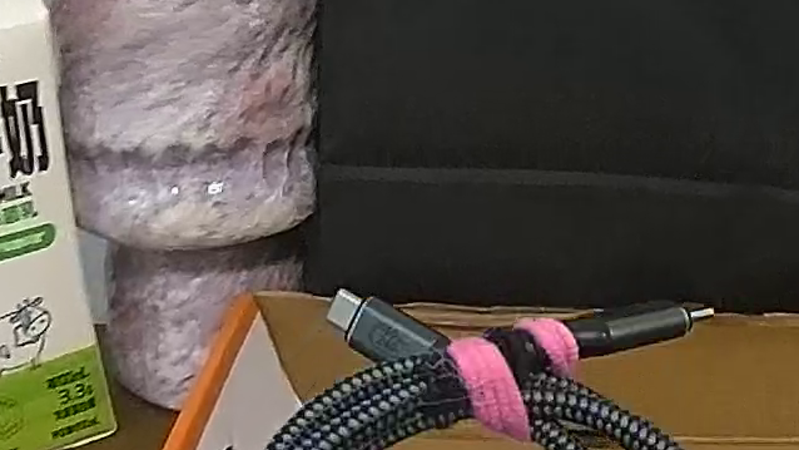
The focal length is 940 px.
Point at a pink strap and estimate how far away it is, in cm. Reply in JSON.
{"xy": [482, 367], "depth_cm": 16.1}
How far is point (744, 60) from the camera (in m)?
0.376
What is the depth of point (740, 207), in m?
0.402
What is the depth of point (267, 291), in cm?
42.2
